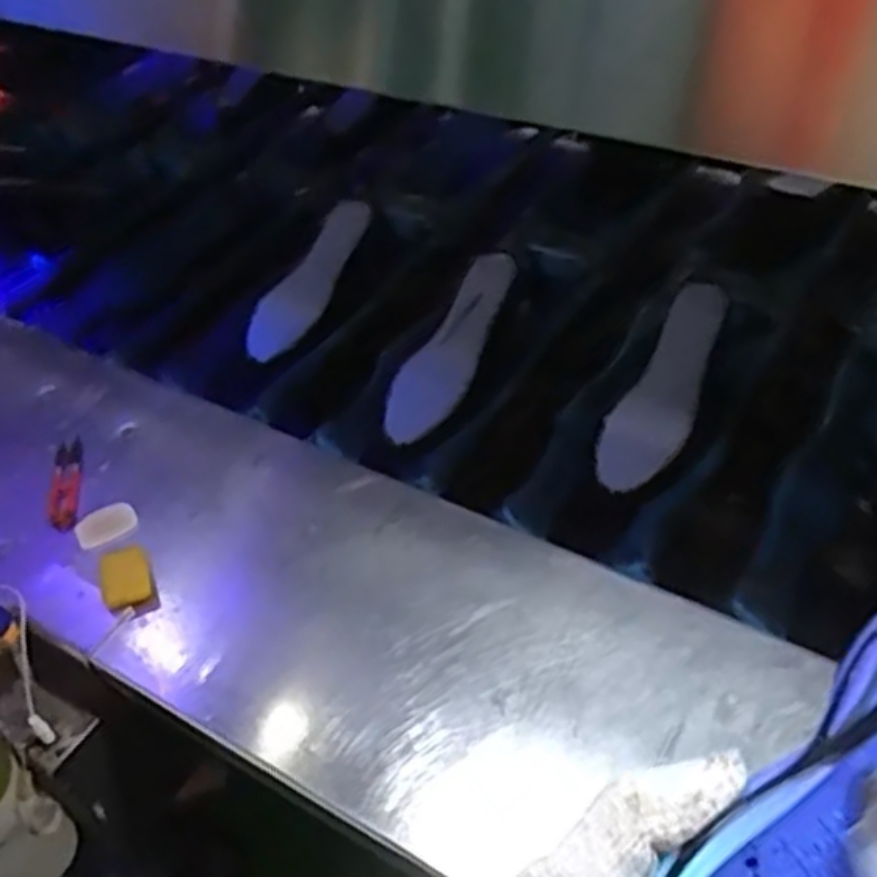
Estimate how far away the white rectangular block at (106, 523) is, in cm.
73.1
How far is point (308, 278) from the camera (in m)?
0.950
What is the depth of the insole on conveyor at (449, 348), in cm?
85.4
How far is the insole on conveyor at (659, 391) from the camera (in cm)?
78.2
